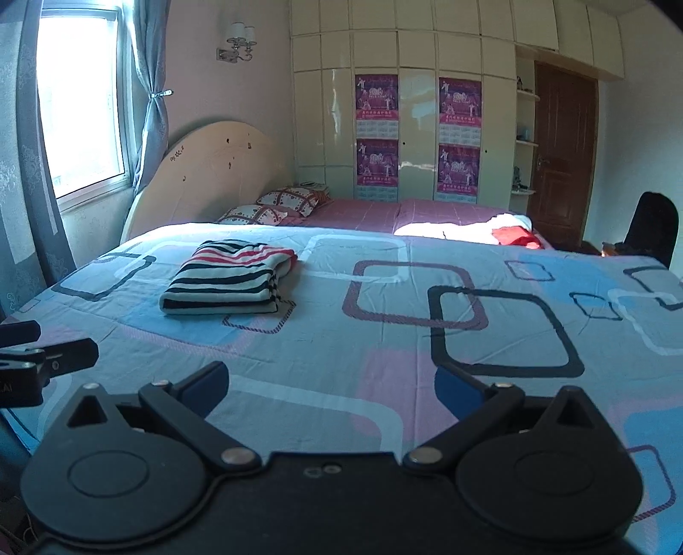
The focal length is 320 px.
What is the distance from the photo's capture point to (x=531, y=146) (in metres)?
2.61

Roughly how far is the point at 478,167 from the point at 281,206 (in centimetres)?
187.9

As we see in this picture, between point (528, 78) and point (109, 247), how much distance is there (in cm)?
374.5

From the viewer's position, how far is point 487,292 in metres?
0.58

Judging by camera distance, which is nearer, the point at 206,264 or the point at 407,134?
the point at 206,264

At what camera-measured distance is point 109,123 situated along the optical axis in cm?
103.1

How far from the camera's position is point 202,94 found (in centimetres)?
149.8

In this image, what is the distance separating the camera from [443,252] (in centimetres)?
74.6

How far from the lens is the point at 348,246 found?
0.79 meters

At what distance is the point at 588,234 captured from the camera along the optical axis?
2.91 meters

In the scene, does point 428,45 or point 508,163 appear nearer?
point 428,45

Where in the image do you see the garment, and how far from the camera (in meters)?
(226, 284), 0.563 meters

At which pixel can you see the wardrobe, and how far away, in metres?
[418, 128], 2.505 metres

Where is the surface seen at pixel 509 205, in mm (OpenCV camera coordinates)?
(1707, -859, 2702)

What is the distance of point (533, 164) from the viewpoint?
2776mm

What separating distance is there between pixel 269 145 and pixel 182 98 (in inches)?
36.95

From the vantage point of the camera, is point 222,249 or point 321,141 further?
point 321,141

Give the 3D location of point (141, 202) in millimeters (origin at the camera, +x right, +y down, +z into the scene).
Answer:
(-872, -407, 1203)

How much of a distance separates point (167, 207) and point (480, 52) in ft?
9.10
